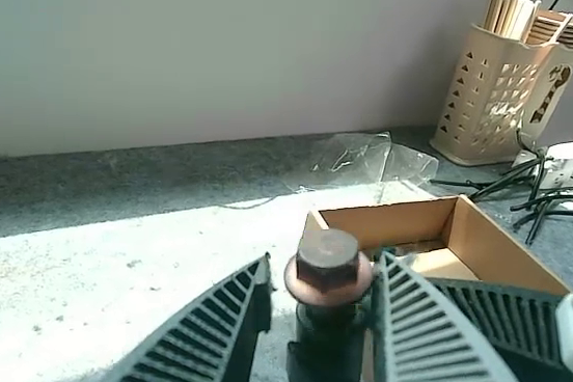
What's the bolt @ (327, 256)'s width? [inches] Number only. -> 0.6
